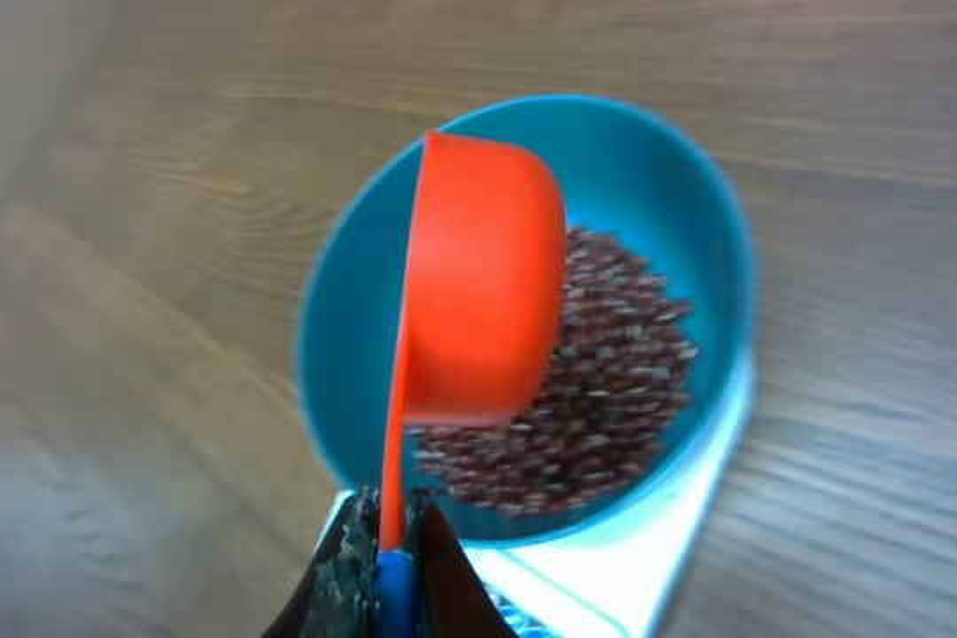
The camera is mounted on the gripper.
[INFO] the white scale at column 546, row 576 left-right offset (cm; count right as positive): +6
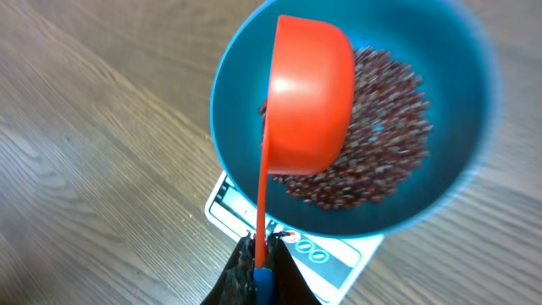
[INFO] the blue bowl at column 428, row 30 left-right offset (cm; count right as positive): +10
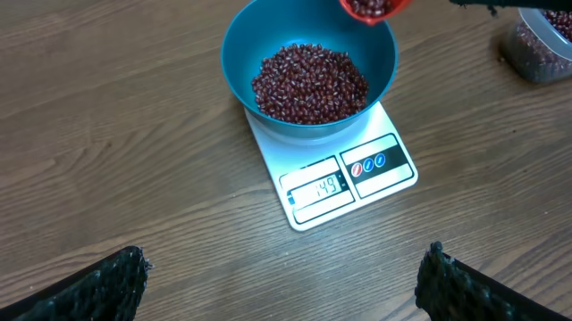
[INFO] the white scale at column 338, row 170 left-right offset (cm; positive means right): +6
